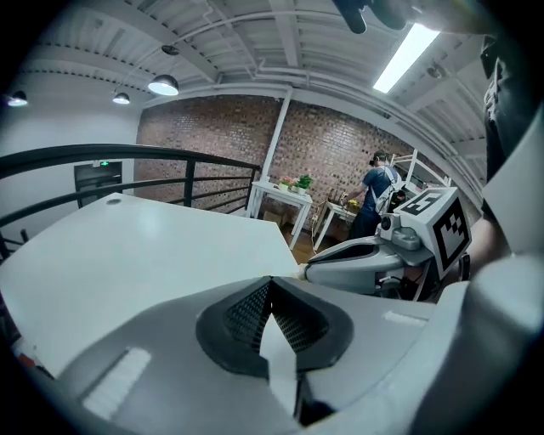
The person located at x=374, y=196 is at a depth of 1178 millimeters.
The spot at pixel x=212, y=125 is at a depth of 2369 millimeters.
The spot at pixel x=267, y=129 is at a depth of 2180 millimeters.
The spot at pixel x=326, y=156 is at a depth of 2068 millimeters.
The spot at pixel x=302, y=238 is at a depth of 2272 millimeters.
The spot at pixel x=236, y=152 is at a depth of 2434 millimeters.
